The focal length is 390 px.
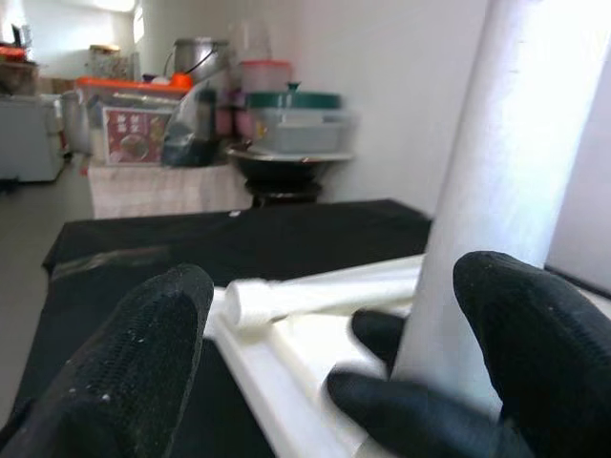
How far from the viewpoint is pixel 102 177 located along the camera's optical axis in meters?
1.15

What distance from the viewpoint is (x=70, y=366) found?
6.1cm

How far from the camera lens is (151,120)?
115.8cm

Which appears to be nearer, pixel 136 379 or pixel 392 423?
pixel 136 379

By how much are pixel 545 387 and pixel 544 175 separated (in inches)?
3.57

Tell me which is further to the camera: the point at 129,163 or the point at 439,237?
the point at 129,163

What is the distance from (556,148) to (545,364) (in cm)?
9.4

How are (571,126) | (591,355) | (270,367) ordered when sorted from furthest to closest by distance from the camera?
(270,367), (571,126), (591,355)

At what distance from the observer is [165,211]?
1220 mm

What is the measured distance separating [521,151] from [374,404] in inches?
3.90

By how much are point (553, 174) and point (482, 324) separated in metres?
0.08

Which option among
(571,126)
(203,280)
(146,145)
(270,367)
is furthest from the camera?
(146,145)

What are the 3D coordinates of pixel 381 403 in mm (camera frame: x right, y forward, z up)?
(25, 128, -58)

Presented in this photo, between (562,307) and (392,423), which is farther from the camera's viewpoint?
(392,423)

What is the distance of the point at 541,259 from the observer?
5.37 inches

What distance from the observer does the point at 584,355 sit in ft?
0.20

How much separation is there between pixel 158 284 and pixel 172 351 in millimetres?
14

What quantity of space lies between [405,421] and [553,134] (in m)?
0.11

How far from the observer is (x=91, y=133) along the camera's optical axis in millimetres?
1141

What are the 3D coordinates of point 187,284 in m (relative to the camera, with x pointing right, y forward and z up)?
(-0.025, 0.083, -0.012)

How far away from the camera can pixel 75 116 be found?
4.000ft

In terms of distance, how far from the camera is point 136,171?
3.836 feet

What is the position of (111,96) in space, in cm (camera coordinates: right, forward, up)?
(-55.6, 111.2, 37.6)
